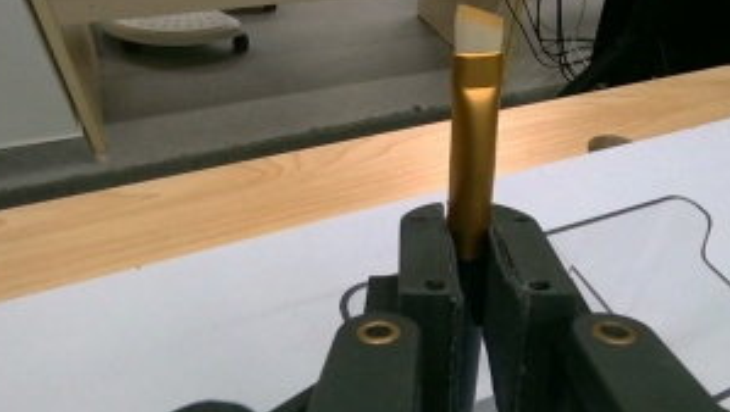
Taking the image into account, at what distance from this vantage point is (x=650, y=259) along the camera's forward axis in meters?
0.183

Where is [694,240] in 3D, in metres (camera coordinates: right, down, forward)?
(0.114, 0.012, 0.174)

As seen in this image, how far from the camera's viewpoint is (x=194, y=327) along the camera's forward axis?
0.254 metres

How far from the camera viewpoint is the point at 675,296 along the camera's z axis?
183mm

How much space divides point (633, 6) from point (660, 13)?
0.073 meters

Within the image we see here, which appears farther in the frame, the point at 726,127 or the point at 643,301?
the point at 726,127

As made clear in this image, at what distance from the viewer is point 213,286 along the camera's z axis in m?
0.272

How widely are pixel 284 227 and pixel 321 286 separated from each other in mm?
70

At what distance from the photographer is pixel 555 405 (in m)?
0.077

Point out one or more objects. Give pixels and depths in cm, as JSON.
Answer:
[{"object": "gold-handled brush", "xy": [472, 159], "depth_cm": 9.5}]

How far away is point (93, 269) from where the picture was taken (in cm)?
30.5

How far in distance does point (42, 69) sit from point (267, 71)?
65.0cm

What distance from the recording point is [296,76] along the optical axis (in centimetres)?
167.0

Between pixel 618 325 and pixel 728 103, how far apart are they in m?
0.515

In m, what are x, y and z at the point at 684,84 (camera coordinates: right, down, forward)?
(0.312, -0.119, 0.494)

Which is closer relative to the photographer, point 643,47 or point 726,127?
point 726,127

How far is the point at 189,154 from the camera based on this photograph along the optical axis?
1.364 meters

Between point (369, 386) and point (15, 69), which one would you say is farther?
point (15, 69)
